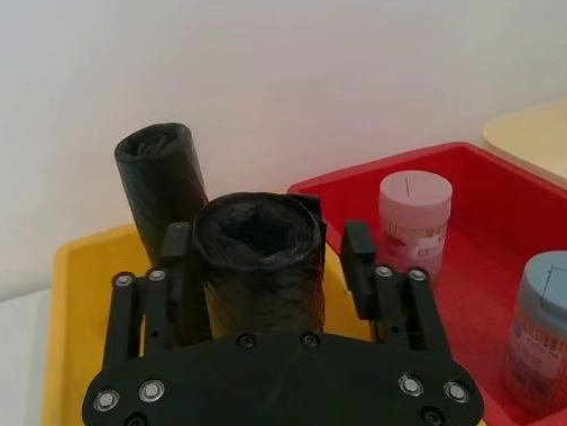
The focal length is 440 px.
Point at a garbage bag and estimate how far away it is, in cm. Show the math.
Pixel: (259, 242)
Edges: (201, 267), (324, 258)
Apparent size = sqrt((324 - 201)^2 + (267 - 258)^2) = 123 px
Physical size ≈ 4.5 cm
Depth = focal length * physical size / apparent size = 440 * 4.5 / 123 = 16.1 cm
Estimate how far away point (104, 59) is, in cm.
32.1
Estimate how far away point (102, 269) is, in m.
0.356
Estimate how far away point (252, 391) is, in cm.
10.4
